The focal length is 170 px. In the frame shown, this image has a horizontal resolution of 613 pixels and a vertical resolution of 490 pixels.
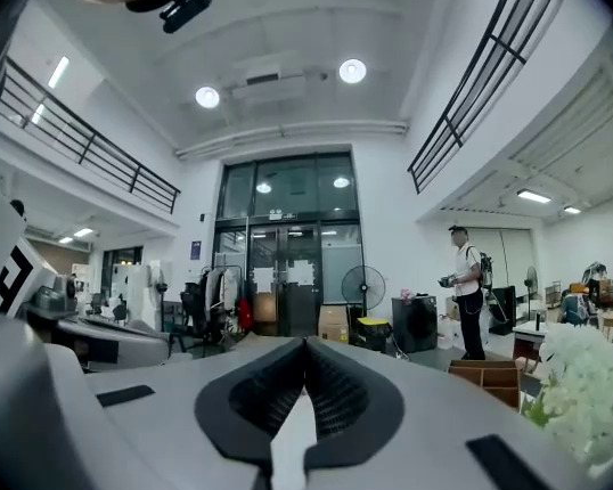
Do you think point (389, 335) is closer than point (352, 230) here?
Yes

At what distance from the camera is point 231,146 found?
4287mm

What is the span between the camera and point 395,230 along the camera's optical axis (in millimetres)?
3547

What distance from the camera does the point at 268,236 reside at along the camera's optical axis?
412.1 centimetres

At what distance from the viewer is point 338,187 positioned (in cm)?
427.7

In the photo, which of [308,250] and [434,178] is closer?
[434,178]

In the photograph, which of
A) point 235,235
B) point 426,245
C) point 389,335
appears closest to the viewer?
point 389,335

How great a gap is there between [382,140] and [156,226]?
6172mm

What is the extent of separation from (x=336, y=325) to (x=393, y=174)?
3.670 meters

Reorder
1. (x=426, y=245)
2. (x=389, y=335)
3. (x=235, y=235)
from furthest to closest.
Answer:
(x=235, y=235) > (x=426, y=245) > (x=389, y=335)

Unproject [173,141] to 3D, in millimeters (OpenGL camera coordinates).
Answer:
(-3943, 3137, -4025)

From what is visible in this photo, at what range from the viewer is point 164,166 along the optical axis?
3872 millimetres

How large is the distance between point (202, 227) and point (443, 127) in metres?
5.709

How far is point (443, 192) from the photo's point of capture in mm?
2509

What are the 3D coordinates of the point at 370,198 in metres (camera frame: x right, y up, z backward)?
(1.471, 1.066, -3.784)

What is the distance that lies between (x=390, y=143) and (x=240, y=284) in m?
5.284

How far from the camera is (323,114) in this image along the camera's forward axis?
408.2 centimetres

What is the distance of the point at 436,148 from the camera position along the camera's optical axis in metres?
2.667

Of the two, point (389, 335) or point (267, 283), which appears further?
point (267, 283)

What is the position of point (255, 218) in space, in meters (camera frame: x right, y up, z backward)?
(-1.264, 0.675, -4.213)

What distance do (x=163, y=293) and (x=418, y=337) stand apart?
476.8cm

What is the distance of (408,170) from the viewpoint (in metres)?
3.756

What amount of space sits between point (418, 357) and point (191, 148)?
7.133 metres
